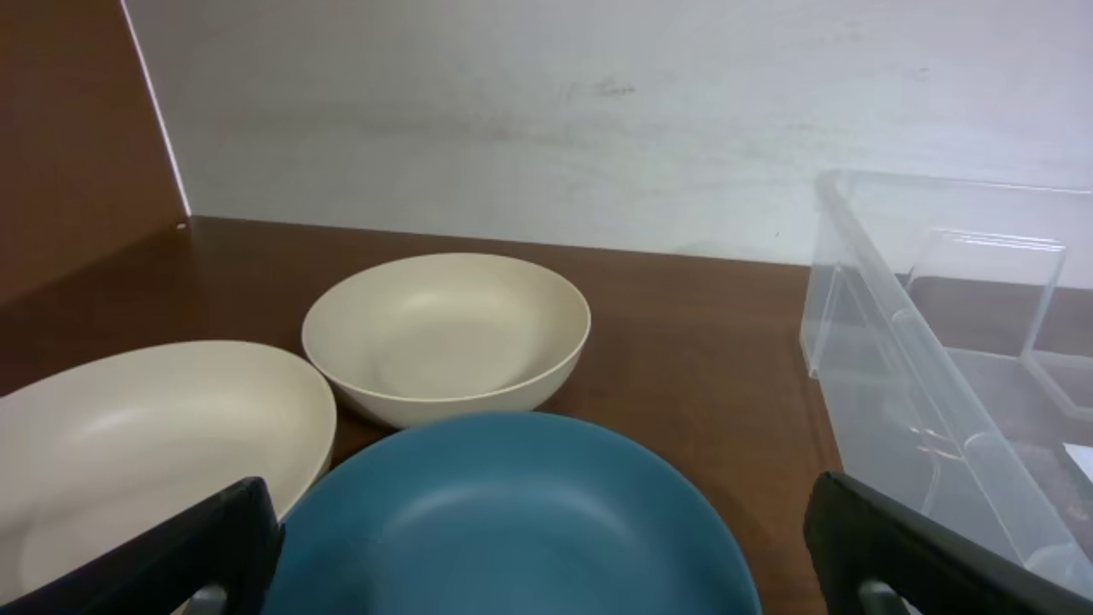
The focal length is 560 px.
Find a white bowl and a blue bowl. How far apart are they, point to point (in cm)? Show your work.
White bowl: pixel (446, 335), depth ~ 45.6 cm
Blue bowl: pixel (502, 513), depth ~ 29.3 cm
Difference across the image ~ 10.5 cm
Depth difference = 45.6 - 29.3 = 16.3 cm
Distance = sqrt(difference across the image**2 + depth difference**2) = sqrt(10.5**2 + 16.3**2) = 19.4 cm
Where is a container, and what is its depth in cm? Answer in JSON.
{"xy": [977, 325], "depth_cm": 45.0}
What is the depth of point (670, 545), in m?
0.26
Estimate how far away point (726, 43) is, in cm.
51.2
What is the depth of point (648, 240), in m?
0.62
